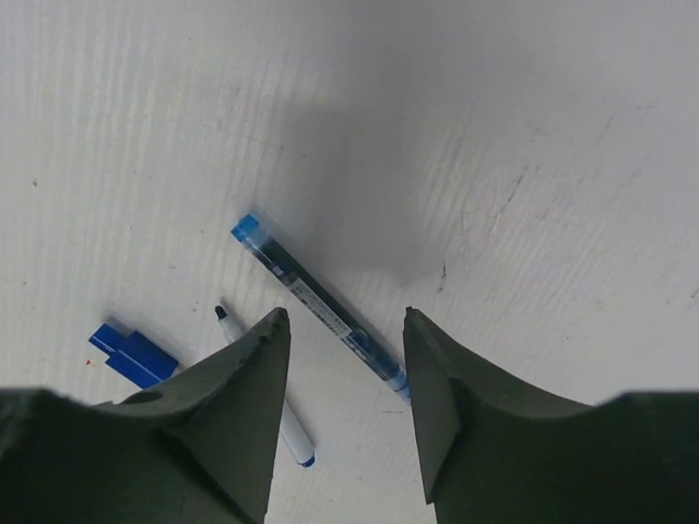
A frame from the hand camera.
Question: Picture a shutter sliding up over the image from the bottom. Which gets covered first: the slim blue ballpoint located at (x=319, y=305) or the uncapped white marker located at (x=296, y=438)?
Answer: the uncapped white marker

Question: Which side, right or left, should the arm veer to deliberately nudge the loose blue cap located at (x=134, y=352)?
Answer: left

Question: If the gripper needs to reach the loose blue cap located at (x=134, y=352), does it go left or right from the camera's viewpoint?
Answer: left

